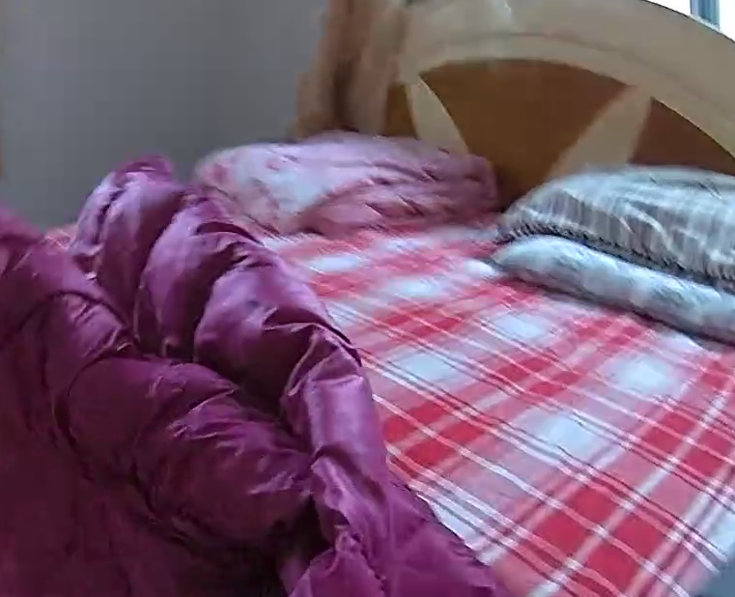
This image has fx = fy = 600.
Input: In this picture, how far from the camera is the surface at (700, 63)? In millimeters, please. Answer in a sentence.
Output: The distance from the camera to the surface at (700, 63) is 904 millimeters.
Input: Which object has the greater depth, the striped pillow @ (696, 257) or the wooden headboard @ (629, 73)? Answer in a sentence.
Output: Out of the striped pillow @ (696, 257) and the wooden headboard @ (629, 73), the one further from the camera is the wooden headboard.
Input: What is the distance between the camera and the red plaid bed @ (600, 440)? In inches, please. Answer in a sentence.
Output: The red plaid bed @ (600, 440) lies at roughly 17.6 inches from the camera.
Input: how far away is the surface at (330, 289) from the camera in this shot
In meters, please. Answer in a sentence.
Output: The surface at (330, 289) has a depth from the camera of 0.791 meters.
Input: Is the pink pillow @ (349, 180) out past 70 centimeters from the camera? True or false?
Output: True.
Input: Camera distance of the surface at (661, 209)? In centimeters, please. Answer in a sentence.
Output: The surface at (661, 209) has a depth from the camera of 79.1 centimeters.
